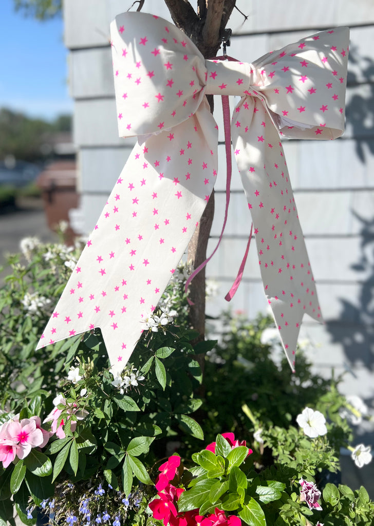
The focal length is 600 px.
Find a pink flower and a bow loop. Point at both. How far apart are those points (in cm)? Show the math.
Pink flower: at (230, 442), depth ≈ 88.9 cm
Bow loop: at (153, 74), depth ≈ 78.5 cm
Difference in the image plane ≈ 51.9 cm
Depth difference = 88.9 − 78.5 = 10.4 cm
Total distance = √(difference in the image plane² + depth difference²) = √(51.9² + 10.4²) = 52.9 cm
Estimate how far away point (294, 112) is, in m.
0.838
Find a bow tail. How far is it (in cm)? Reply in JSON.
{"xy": [140, 237], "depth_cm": 85.9}
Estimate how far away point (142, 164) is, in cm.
86.2
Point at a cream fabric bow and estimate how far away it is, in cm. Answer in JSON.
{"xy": [190, 173], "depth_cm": 85.5}
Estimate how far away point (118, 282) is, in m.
0.865
